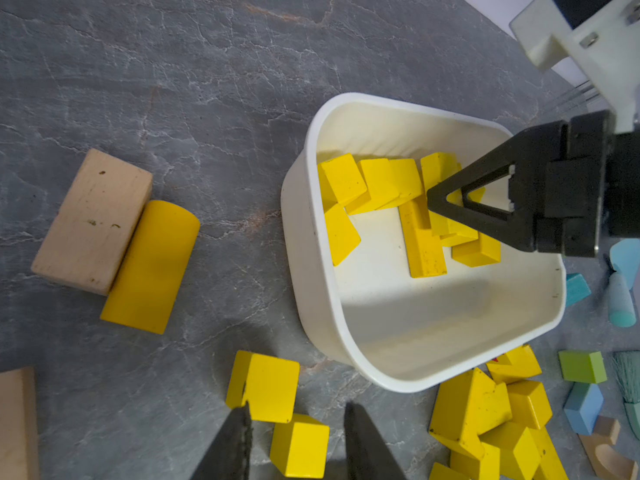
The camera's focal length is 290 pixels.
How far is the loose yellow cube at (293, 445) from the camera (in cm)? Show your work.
Real size ≈ 3.2 cm
Edge pixels: (272, 442), (327, 450)
Size in the image = √((327 - 272)² + (450 - 442)²) = 56 px
Distance = focal length · real size / size in the image = 290 · 3.2 / 56 = 16.6 cm
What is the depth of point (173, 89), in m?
0.195
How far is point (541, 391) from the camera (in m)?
0.265
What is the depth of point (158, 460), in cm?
15.2
